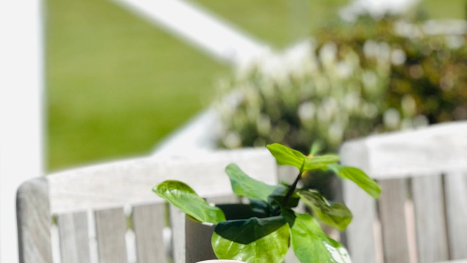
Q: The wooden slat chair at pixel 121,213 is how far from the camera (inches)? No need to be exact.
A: 93 in
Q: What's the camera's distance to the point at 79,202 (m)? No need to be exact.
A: 2.32 m
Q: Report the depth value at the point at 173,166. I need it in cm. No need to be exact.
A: 239 cm
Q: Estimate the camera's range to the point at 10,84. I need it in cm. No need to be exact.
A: 309 cm
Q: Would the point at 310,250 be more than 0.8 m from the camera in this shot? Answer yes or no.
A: yes
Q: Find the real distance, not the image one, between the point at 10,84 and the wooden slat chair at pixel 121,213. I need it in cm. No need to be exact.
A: 84 cm
